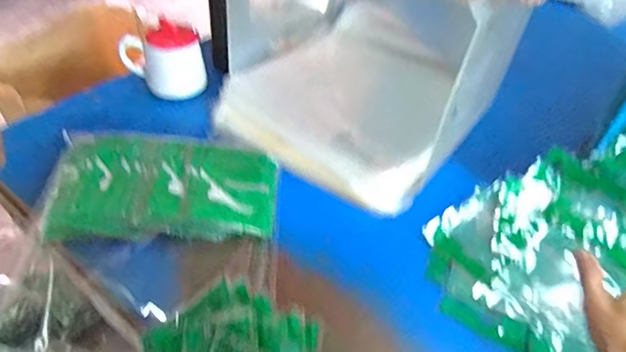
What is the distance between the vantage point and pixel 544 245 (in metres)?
0.56

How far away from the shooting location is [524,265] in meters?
0.56

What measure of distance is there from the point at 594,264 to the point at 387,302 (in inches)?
8.63

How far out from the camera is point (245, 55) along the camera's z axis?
0.78 meters

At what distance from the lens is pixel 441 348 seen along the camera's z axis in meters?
0.52

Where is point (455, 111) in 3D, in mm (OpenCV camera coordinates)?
(180, -82, 595)

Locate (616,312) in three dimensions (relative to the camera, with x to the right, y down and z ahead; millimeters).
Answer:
(272, 122, 422)

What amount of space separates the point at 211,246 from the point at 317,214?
0.14 metres

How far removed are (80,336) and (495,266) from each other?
3.557 ft

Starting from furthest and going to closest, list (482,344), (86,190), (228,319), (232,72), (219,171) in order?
1. (232,72)
2. (219,171)
3. (86,190)
4. (482,344)
5. (228,319)

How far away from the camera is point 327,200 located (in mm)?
640

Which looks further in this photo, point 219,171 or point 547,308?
point 219,171

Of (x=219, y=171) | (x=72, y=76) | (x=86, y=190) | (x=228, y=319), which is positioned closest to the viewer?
(x=228, y=319)

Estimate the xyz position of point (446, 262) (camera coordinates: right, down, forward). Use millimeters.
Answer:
(165, 107, 581)

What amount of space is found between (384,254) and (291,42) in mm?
484

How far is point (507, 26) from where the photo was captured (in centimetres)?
57.1

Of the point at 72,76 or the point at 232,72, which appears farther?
the point at 72,76

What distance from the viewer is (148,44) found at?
0.72 m

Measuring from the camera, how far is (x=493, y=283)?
1.823 ft

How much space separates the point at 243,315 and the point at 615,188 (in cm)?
50.6

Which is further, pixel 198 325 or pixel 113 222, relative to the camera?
pixel 113 222

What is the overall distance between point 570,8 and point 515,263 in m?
0.82

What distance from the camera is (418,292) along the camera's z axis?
559 mm
